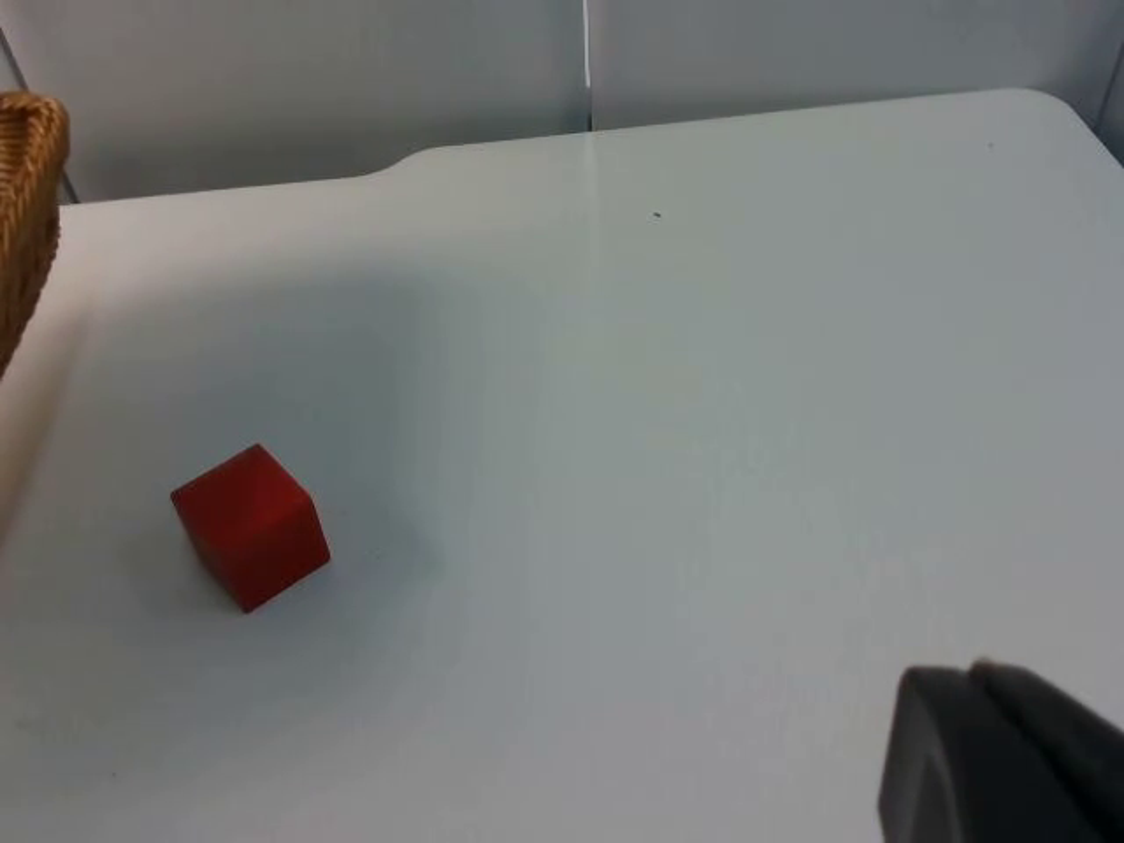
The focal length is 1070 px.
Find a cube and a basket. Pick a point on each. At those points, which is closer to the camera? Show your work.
Cube: pixel (252, 522), depth ≈ 49.7 cm
Basket: pixel (32, 122), depth ≈ 55.4 cm
Comparison: 49.7 < 55.4
Closer: cube
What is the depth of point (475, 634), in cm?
50.5
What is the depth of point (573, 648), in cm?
49.6
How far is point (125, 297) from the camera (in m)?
0.703
